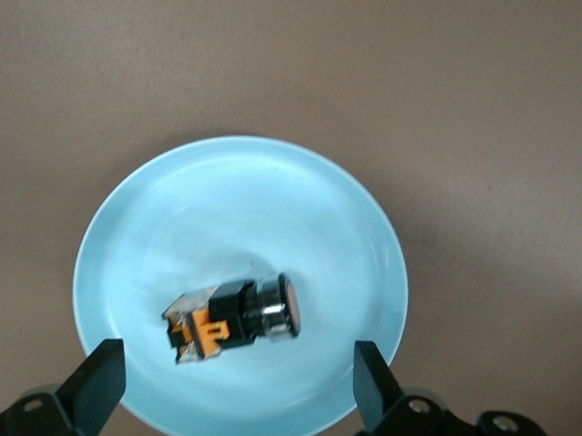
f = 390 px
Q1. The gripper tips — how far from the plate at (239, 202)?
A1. 89 millimeters

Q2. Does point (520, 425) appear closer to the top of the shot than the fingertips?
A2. No

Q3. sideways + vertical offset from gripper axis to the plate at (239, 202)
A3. Left by 3 millimeters / up by 64 millimeters

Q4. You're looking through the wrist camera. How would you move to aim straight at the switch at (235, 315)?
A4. Left by 4 millimeters / up by 9 millimeters

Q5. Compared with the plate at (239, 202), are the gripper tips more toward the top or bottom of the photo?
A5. Bottom

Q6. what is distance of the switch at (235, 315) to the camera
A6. 196 millimeters

